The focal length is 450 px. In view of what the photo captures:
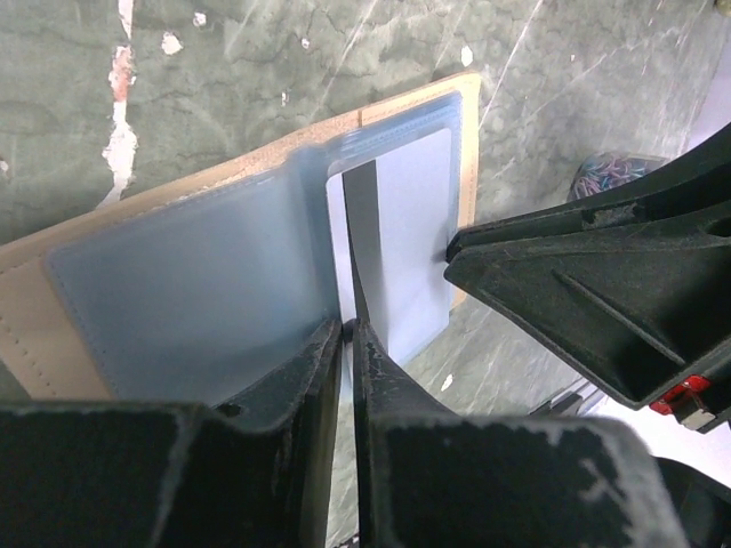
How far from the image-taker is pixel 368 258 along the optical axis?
0.141m

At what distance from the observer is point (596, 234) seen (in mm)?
141

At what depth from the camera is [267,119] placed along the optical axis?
0.115 m

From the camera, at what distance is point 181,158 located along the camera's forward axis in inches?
4.02

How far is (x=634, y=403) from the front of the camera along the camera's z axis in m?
0.150

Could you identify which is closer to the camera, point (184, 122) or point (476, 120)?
point (184, 122)

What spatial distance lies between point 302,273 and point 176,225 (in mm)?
40

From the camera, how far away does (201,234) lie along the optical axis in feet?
0.344

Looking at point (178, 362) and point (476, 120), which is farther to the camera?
point (476, 120)

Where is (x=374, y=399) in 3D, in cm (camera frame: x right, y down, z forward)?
(0.2, 2.2, 8.2)

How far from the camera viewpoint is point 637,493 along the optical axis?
1.16 inches

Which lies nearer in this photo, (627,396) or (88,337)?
(88,337)

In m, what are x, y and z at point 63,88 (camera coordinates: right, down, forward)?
(-0.056, -0.035, 0.083)

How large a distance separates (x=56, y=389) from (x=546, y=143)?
0.236 meters

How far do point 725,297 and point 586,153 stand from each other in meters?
0.173

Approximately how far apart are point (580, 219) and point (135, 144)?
14.2cm

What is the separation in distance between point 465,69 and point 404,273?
81 mm

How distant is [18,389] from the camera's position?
0.090 m

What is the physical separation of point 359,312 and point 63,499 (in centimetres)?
12.0

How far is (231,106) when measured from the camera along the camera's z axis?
10.7cm

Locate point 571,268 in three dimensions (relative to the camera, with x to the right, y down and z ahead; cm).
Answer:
(6.8, -0.3, 14.6)

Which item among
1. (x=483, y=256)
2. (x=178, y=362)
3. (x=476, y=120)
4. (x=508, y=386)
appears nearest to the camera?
(x=178, y=362)

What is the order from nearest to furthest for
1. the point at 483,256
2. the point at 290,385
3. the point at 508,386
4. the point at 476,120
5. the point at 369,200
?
the point at 290,385
the point at 369,200
the point at 483,256
the point at 476,120
the point at 508,386
